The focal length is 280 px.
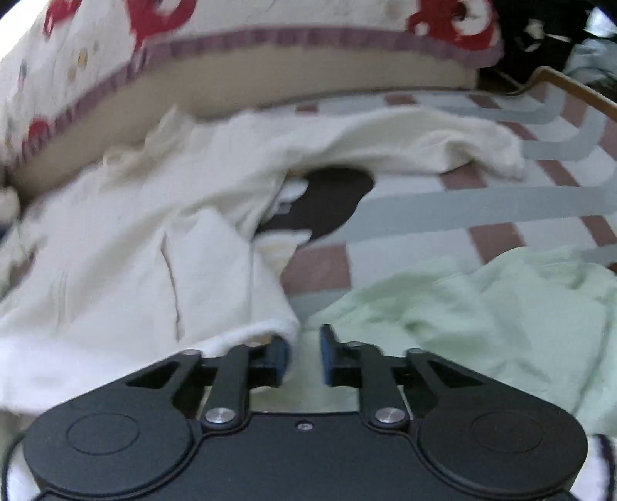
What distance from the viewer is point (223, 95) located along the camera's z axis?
53.9 cm

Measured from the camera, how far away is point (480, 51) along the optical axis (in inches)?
15.58

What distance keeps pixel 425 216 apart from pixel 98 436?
32.7cm

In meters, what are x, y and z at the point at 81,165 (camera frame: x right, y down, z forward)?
(-0.662, -0.295, 0.628)

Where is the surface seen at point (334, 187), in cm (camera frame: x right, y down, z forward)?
(3.9, -9.6, 34.9)

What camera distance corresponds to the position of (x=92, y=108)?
50.0 cm

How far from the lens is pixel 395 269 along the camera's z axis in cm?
26.5

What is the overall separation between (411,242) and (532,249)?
14.8 cm

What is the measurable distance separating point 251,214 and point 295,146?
102mm

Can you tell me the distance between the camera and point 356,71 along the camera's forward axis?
0.505 m

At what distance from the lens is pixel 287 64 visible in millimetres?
491

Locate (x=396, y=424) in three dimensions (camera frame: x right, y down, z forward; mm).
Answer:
(20, 34, 52)

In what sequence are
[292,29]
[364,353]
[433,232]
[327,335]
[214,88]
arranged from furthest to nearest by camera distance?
[214,88] → [292,29] → [433,232] → [327,335] → [364,353]

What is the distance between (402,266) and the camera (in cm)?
26.5

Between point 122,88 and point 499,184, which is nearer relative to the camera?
point 499,184

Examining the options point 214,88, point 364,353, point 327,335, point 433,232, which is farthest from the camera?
point 214,88

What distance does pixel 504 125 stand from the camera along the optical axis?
0.398 m

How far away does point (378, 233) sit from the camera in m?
0.295

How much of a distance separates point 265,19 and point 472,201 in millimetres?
498

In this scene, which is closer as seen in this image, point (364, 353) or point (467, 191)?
point (364, 353)

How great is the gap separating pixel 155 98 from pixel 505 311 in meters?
0.741

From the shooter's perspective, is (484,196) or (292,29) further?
(292,29)

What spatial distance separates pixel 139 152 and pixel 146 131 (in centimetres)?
21.0
